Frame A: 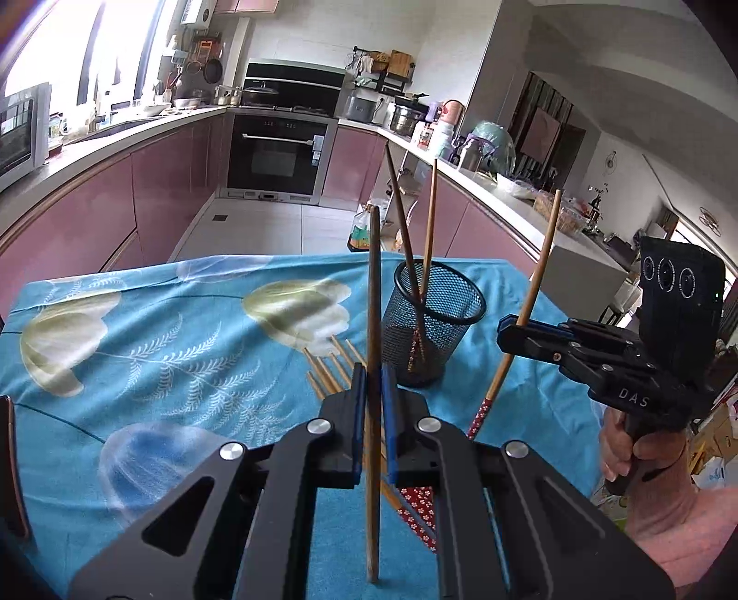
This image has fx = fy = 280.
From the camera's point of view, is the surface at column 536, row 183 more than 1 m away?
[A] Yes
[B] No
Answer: A
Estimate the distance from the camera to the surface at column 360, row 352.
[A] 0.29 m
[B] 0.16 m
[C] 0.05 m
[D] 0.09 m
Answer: A
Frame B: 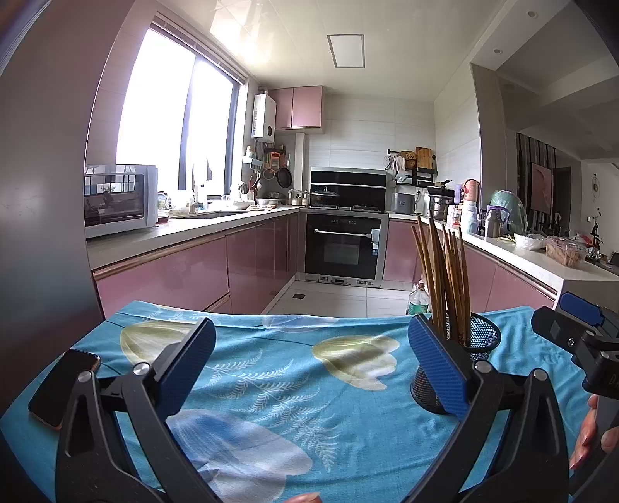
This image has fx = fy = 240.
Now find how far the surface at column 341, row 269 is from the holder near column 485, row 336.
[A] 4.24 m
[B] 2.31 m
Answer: B
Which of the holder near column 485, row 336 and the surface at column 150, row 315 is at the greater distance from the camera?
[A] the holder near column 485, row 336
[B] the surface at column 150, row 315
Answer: B
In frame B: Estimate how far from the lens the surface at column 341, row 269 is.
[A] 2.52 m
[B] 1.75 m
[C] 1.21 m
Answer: A
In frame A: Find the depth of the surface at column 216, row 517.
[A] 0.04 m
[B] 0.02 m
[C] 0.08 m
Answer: A
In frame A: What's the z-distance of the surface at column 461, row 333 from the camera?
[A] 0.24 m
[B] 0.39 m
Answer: A
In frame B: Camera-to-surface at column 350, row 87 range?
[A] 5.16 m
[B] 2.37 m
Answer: B
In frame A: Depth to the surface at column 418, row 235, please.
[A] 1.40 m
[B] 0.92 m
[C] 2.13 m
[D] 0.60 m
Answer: A
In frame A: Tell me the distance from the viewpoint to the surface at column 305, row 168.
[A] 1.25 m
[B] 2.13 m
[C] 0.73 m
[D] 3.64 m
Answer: B
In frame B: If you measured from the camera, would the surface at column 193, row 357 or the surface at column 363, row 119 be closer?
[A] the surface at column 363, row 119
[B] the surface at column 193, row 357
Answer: B
